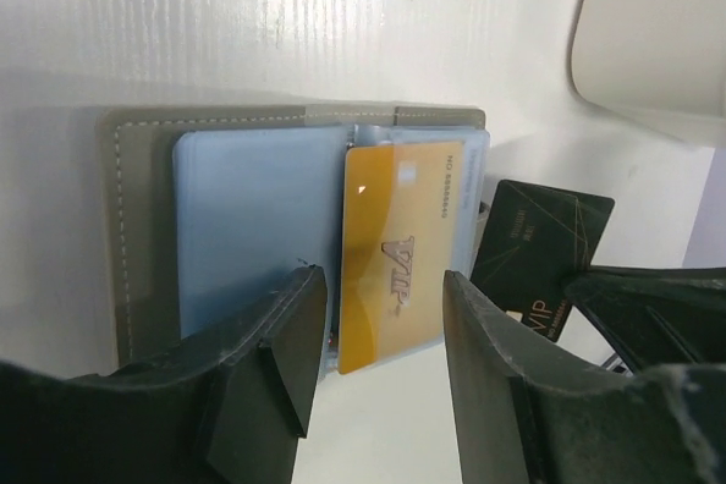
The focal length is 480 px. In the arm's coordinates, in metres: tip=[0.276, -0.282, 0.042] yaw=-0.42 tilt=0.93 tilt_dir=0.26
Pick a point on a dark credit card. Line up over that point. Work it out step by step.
Dark credit card: at (542, 236)
Where the gripper would land: (348, 259)
Gap right in the picture ~ 0.101 m
Gap up in the picture ~ -0.016 m (measured in the arm's xy plane; from this camera angle, the point appears above the landing spot)
Picture right, in the arm's axes = (cos(yaw), sin(yaw)) = (cos(-0.42), sin(-0.42)) = (0.913, -0.408)
Picture up, in the arm's axes = (-sin(yaw), cos(yaw)) = (0.408, 0.913)
Move = gap right * picture right + gap up * picture up = 0.101 * (0.913, -0.408) + (-0.016) * (0.408, 0.913) = (0.086, -0.056) m
Target = tip + move = (0.276, -0.282) + (0.086, -0.056) = (0.362, -0.338) m
Distance to move = sqrt(0.086**2 + (-0.056)**2) = 0.103 m
Lined up before the move (within 0.02 m)? 0.103 >= 0.02, so no
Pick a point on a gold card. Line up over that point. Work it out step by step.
Gold card: at (400, 187)
Where the gripper would land: (348, 259)
Gap right in the picture ~ 0.022 m
Gap up in the picture ~ 0.021 m
Picture right, in the arm's axes = (cos(yaw), sin(yaw)) = (cos(-0.42), sin(-0.42)) = (0.913, -0.408)
Picture up, in the arm's axes = (-sin(yaw), cos(yaw)) = (0.408, 0.913)
Move = gap right * picture right + gap up * picture up = 0.022 * (0.913, -0.408) + 0.021 * (0.408, 0.913) = (0.029, 0.010) m
Target = tip + move = (0.276, -0.282) + (0.029, 0.010) = (0.305, -0.272) m
Distance to move = sqrt(0.029**2 + 0.010**2) = 0.031 m
Lined up before the move (within 0.02 m)? 0.031 >= 0.02, so no
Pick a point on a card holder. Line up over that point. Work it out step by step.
Card holder: at (137, 138)
Where the gripper would land: (348, 259)
Gap right in the picture ~ -0.053 m
Gap up in the picture ~ 0.046 m
Picture right, in the arm's axes = (cos(yaw), sin(yaw)) = (cos(-0.42), sin(-0.42)) = (0.913, -0.408)
Picture up, in the arm's axes = (-sin(yaw), cos(yaw)) = (0.408, 0.913)
Move = gap right * picture right + gap up * picture up = -0.053 * (0.913, -0.408) + 0.046 * (0.408, 0.913) = (-0.030, 0.064) m
Target = tip + move = (0.276, -0.282) + (-0.030, 0.064) = (0.246, -0.218) m
Distance to move = sqrt((-0.030)**2 + 0.064**2) = 0.071 m
Lined up before the move (within 0.02 m)? 0.071 >= 0.02, so no
